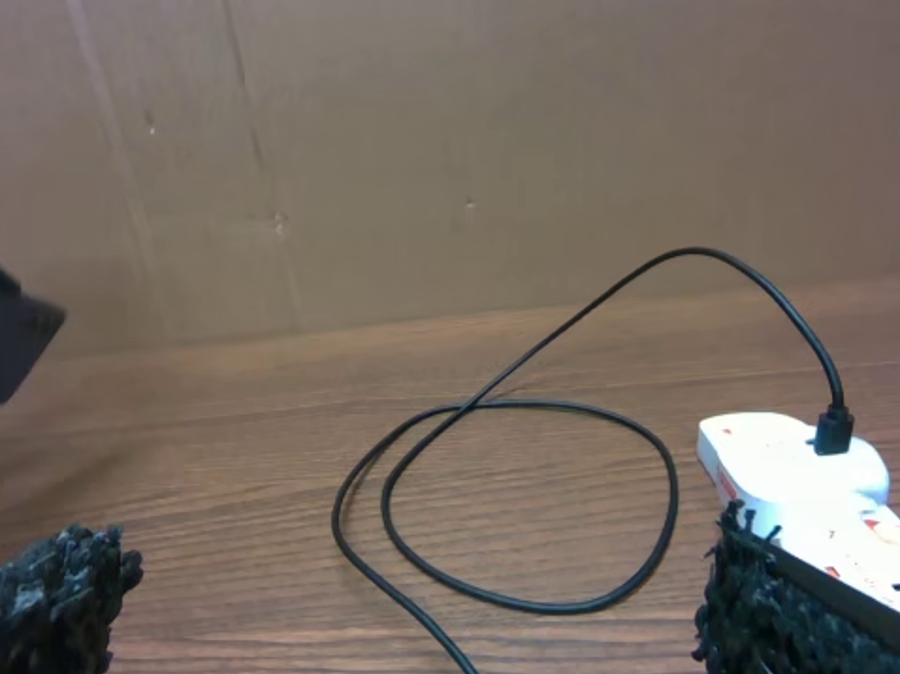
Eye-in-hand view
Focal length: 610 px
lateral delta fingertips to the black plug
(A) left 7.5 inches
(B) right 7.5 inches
(B) right 7.5 inches
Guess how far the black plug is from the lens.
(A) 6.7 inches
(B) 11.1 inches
(B) 11.1 inches
